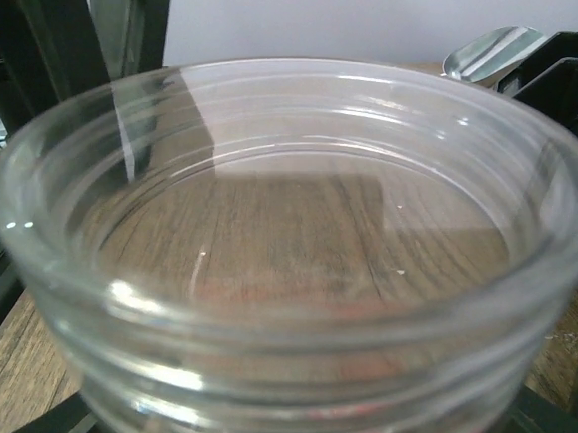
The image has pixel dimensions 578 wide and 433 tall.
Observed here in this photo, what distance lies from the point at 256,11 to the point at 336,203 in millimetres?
436

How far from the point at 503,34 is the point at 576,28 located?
1.076ft

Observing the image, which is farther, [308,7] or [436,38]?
[436,38]

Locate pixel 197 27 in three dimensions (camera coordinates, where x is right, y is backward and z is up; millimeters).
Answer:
(-135, -582, 280)

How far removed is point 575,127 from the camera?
0.251 meters

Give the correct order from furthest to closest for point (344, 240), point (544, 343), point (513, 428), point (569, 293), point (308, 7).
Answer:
point (308, 7) → point (344, 240) → point (569, 293) → point (544, 343) → point (513, 428)

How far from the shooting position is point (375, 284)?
0.199 meters

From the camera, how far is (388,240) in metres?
0.228

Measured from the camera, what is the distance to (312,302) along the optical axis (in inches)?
7.53

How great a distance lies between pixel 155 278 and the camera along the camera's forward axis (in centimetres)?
21.0

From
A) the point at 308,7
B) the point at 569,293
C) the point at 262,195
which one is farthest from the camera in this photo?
the point at 308,7

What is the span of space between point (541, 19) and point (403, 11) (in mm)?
231

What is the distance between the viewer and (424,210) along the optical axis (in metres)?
0.250

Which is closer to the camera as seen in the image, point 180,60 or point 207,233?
point 207,233

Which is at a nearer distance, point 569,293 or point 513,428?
point 513,428

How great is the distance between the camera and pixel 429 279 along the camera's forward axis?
0.199 m

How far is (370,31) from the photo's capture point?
60.1 centimetres

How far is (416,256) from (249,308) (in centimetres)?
9.6

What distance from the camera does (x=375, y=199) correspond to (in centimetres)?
26.4

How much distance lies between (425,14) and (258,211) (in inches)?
20.11

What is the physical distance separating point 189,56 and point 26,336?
520mm

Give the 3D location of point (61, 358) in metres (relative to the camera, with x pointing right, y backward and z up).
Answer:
(-0.098, -0.169, -0.061)

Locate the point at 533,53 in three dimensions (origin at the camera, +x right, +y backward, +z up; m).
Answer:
(0.221, -0.347, 0.148)
